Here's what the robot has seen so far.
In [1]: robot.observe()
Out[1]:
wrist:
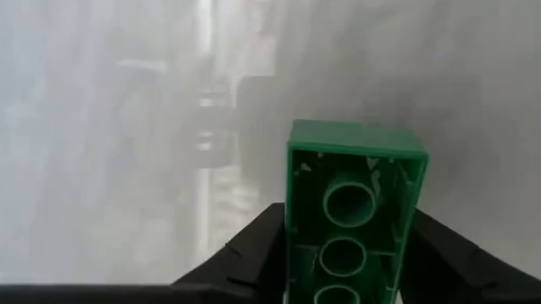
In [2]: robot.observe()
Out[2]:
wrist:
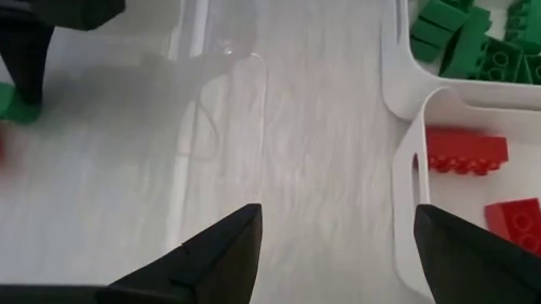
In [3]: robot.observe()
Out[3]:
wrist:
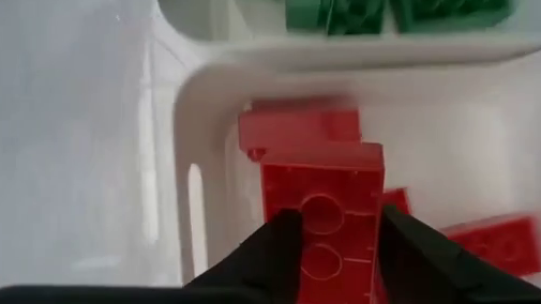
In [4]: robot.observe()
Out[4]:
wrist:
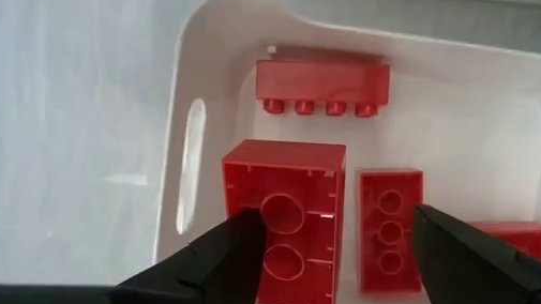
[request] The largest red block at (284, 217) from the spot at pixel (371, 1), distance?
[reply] 15.7cm
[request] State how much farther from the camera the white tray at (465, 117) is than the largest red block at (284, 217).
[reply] 9.5cm
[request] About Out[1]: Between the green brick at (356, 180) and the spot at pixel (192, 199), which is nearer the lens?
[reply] the green brick at (356, 180)
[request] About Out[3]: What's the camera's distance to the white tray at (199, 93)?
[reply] 19.9cm
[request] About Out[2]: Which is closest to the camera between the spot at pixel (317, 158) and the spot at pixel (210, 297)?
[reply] the spot at pixel (210, 297)
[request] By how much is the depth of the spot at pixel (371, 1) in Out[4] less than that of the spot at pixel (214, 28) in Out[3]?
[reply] 3.2cm
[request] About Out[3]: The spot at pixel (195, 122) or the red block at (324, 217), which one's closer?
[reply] the red block at (324, 217)
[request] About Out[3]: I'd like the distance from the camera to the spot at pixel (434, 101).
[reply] 21.5cm
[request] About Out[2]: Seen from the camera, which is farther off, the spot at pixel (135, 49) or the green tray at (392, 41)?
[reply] the spot at pixel (135, 49)
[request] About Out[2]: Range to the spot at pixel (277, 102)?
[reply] 30.4cm
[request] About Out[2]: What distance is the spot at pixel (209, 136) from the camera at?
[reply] 29.5cm
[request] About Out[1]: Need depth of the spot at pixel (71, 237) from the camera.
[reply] 13.7cm
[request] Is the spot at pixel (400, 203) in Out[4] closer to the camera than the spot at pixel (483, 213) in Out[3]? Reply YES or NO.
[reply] YES
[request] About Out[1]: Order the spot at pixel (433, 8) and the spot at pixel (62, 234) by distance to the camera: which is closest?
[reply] the spot at pixel (433, 8)
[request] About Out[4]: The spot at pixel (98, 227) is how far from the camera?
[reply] 22.5cm
